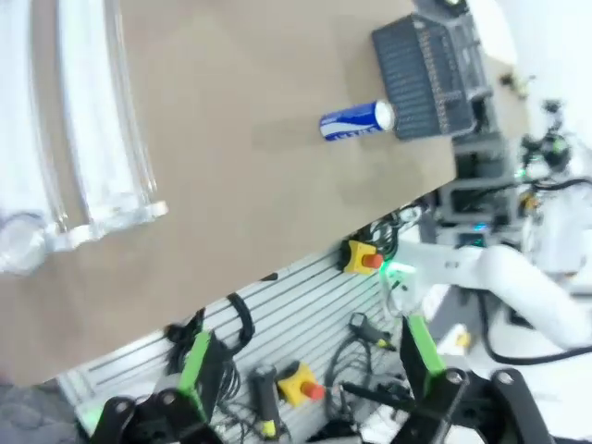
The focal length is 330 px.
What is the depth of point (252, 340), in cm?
69.2
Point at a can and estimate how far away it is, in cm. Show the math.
Pixel: (356, 120)
Opposite edges: (354, 105), (359, 135)
Apparent size = sqrt((359 - 354)**2 + (135 - 105)**2) = 30 px
True size ~ 5.2 cm
Depth = focal length * true size / apparent size = 330 * 5.2 / 30 = 57.2 cm
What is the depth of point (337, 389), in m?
0.875
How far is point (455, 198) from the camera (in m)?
2.790
